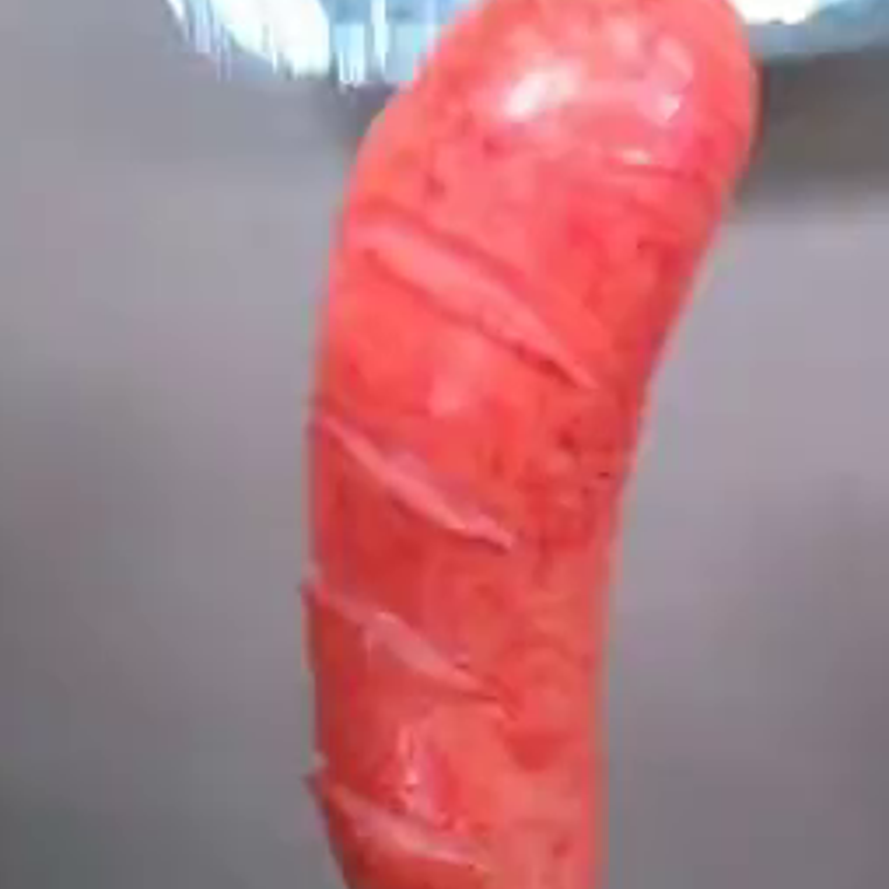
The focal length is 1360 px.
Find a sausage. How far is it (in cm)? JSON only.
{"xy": [537, 190], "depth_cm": 9.1}
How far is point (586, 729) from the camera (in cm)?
11.6
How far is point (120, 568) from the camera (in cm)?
29.4
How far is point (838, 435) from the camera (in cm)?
26.1
